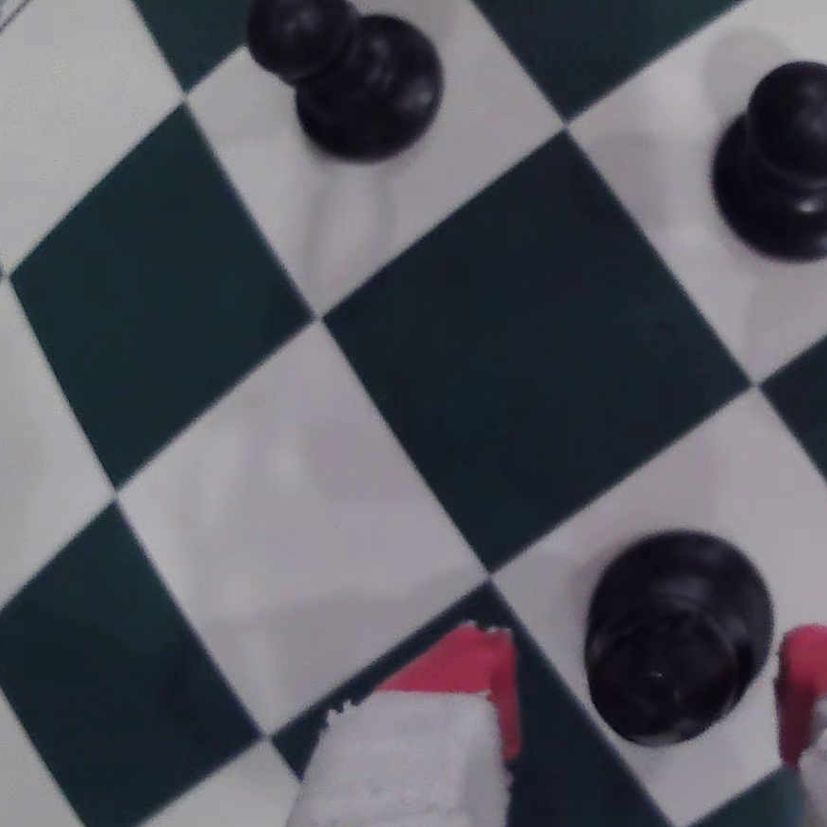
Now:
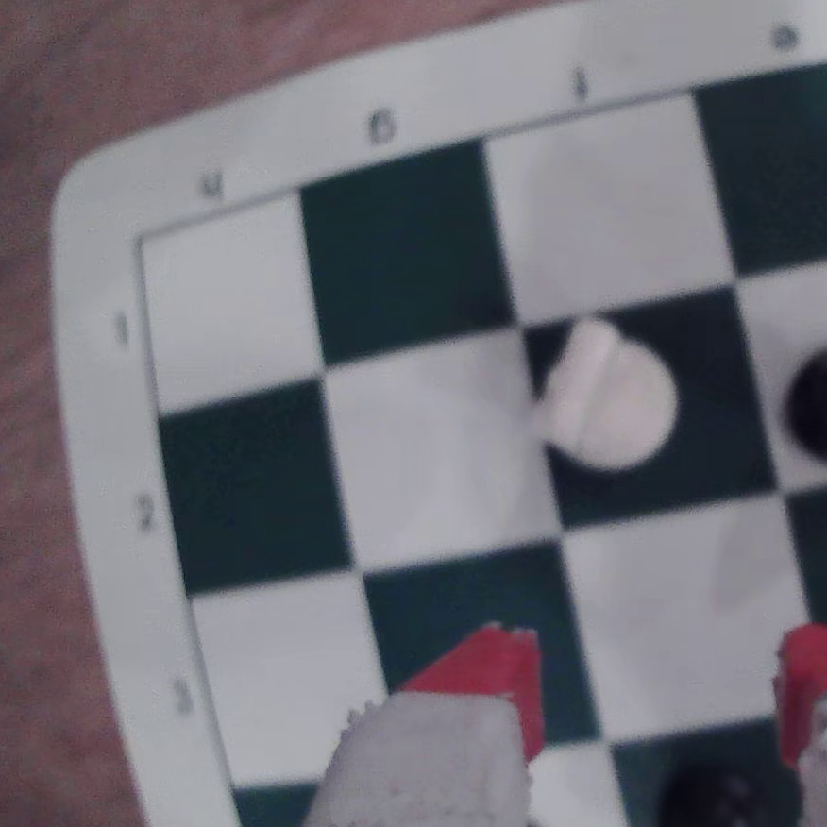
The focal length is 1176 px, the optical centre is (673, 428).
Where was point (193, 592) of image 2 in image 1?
out of view
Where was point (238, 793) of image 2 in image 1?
out of view
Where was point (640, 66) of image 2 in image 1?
out of view
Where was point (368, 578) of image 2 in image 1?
out of view
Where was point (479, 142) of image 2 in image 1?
out of view
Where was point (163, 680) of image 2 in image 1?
out of view
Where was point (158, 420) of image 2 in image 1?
out of view
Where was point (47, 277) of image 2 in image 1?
out of view
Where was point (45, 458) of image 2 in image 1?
out of view
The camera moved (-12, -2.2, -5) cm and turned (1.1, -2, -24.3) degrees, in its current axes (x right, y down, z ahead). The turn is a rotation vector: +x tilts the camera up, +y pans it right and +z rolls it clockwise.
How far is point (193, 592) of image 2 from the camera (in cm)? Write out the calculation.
Match in image 1: out of view, so can't triangulate
Depth by eye ≈ 20.0 cm
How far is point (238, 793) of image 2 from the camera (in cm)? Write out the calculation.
Match in image 1: out of view, so can't triangulate
Depth by eye ≈ 19.7 cm
